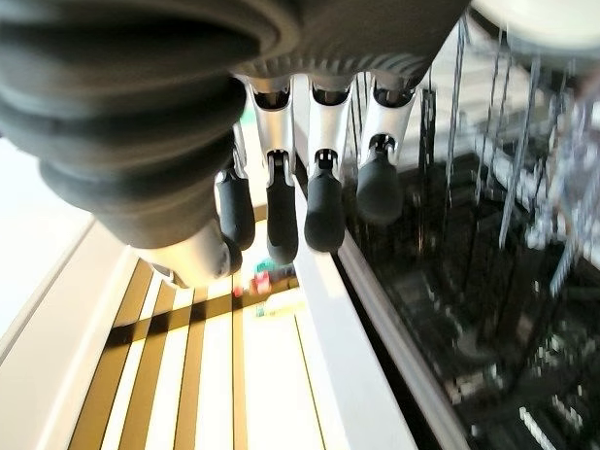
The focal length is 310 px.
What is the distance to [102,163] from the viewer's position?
0.156 ft

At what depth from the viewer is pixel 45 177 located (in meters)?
0.051

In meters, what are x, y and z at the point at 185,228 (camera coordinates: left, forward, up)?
(0.025, 0.066, -0.001)

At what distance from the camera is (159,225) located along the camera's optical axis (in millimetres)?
61

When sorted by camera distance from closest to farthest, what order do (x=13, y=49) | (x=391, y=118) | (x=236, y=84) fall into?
(x=13, y=49) < (x=236, y=84) < (x=391, y=118)

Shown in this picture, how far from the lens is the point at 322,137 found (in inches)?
5.55

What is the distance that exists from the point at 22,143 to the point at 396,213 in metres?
0.116

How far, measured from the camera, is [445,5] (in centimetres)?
6.7

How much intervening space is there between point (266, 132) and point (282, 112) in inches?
0.42

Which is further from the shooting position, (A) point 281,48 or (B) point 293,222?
(B) point 293,222

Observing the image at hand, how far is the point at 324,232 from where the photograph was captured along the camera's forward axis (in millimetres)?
131

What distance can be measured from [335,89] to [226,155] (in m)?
0.065

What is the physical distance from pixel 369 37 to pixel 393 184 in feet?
0.213

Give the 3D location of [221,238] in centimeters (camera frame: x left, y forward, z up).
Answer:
(2.2, 8.3, -0.4)

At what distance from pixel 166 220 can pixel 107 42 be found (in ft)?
0.099

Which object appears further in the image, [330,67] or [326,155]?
[326,155]

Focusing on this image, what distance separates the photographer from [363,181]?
13.1 cm

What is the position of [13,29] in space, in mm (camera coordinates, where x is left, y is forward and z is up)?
(39, 40, 26)

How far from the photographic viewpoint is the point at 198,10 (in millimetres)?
48

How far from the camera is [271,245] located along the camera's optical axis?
135mm

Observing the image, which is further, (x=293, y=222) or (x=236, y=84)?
(x=293, y=222)

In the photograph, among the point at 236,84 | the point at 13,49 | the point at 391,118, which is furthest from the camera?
the point at 391,118

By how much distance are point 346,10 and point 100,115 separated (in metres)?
0.052
